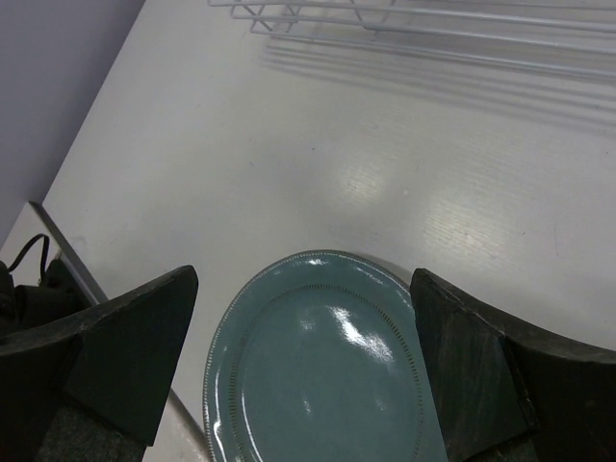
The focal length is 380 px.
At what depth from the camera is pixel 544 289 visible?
0.232 metres

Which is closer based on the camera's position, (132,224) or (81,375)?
(81,375)

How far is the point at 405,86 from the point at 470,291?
0.179 metres

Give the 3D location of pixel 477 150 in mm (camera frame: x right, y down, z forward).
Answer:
(119, -57, 276)

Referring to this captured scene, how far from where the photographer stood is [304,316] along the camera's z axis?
1.016 feet

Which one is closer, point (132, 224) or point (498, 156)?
point (498, 156)

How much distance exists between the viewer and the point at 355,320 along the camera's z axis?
0.287m

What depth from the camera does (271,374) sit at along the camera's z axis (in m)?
0.313

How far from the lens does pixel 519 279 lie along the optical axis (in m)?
0.241

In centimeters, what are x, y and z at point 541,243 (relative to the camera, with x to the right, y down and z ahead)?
(14.4, 1.0, 23.9)

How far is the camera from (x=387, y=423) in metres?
0.256

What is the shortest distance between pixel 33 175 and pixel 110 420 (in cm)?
74.0

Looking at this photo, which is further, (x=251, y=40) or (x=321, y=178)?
(x=251, y=40)

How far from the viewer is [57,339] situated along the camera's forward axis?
78 mm

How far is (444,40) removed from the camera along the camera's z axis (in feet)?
1.024

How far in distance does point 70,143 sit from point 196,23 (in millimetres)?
339

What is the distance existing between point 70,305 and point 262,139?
1.129ft

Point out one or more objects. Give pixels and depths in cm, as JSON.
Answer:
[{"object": "teal plate", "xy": [327, 385], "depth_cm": 28.6}]
